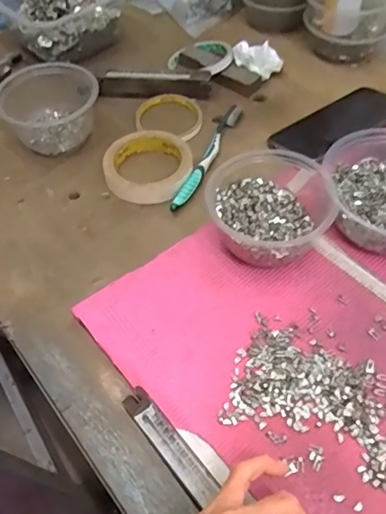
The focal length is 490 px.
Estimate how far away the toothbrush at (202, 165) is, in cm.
56.1
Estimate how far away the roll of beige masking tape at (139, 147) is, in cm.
54.9
